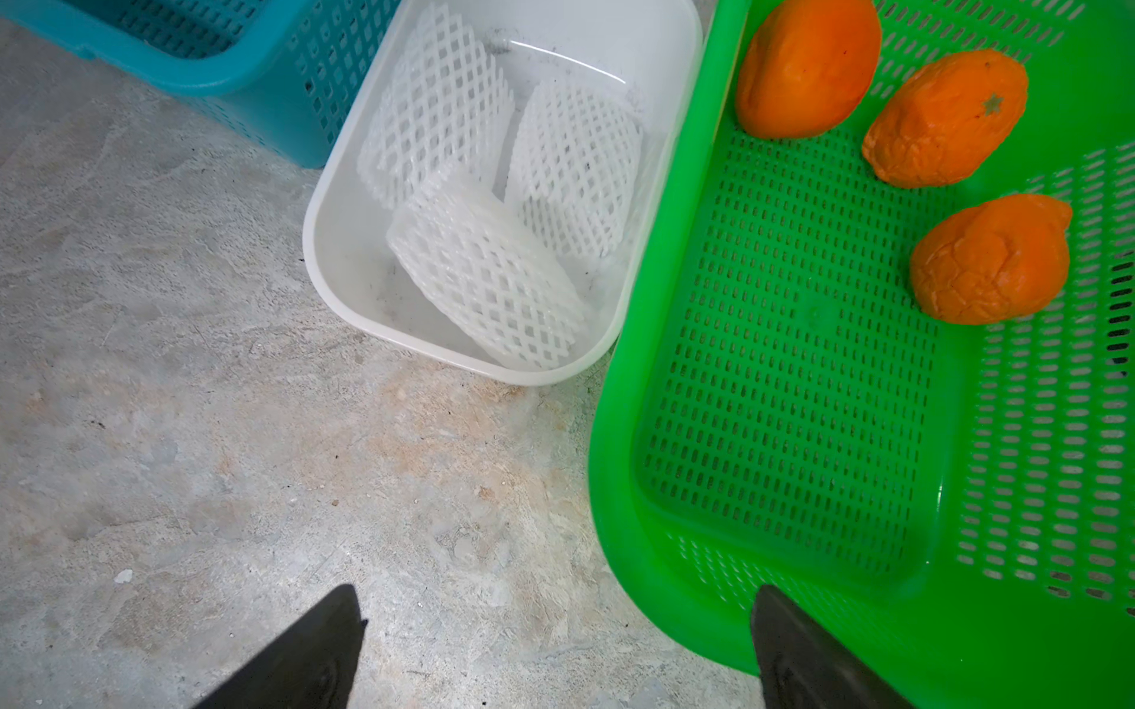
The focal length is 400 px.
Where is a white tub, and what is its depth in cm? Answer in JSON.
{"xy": [624, 45], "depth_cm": 26.7}
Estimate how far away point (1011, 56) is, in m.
0.23
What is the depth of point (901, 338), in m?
0.27
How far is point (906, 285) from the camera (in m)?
0.28
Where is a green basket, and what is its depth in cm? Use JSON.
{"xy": [841, 449], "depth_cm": 25.3}
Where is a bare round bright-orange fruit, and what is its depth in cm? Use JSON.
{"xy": [991, 259], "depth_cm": 22.0}
